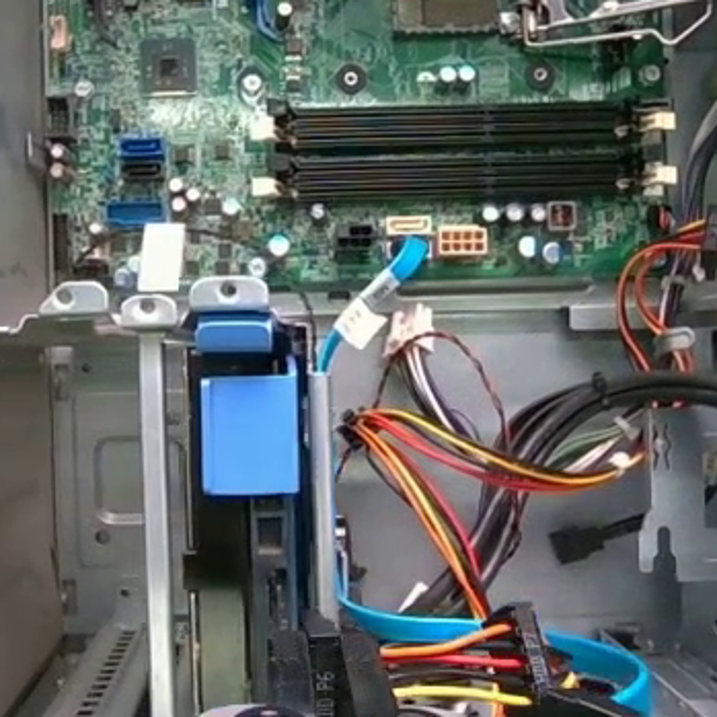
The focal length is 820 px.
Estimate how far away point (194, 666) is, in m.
0.185
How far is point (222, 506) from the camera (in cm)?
18.4
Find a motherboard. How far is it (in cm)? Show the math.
Pixel: (292, 74)
Endpoints: (48, 68), (664, 68)
Size in pixels = 664 - 48 = 616 px
Physical size: about 24.5 cm
Depth = focal length * physical size / size in pixels = 820 * 24.5 / 616 = 32.6 cm
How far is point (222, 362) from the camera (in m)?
0.182
